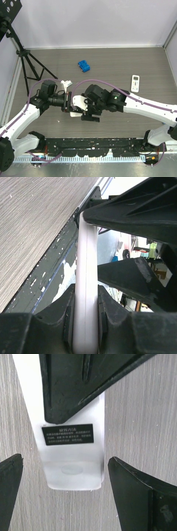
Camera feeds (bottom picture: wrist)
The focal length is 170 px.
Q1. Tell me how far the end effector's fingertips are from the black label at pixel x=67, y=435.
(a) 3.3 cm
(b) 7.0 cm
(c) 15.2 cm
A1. a

